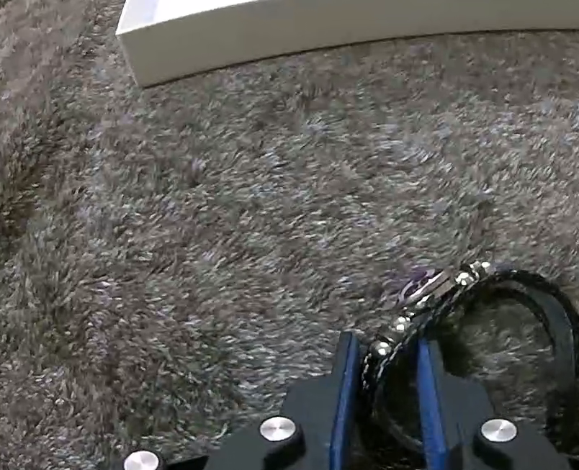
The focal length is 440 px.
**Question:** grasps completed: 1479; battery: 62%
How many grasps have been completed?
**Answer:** 1479 grasps

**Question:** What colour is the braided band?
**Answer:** Black

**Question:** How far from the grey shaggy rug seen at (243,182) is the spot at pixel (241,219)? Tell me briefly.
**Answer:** About 0.7 inches apart.

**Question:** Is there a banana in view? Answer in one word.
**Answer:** No

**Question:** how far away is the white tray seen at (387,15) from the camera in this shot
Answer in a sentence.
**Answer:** It's 7.4 inches away.

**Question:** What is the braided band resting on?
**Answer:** The braided band is resting on the shaggy carpet.

